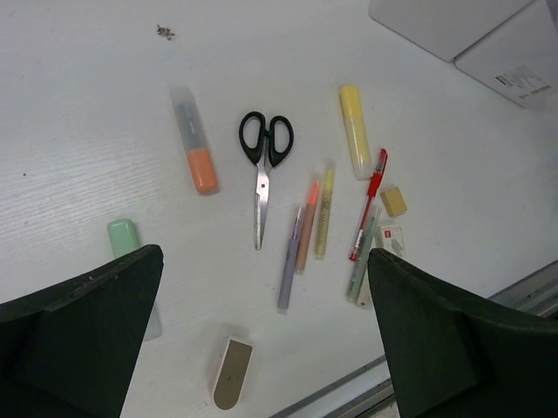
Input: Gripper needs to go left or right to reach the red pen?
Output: right
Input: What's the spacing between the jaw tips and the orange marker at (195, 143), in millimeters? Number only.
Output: 242
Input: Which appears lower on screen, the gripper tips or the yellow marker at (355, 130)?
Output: the gripper tips
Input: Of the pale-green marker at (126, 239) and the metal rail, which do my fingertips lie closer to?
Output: pale-green marker
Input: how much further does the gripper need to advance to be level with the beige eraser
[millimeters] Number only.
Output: 197
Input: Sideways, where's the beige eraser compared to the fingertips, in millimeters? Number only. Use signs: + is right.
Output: 149
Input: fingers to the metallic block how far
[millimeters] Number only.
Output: 213
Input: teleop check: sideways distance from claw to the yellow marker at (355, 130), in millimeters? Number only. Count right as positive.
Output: 102
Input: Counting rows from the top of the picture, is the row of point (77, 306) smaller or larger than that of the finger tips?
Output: larger
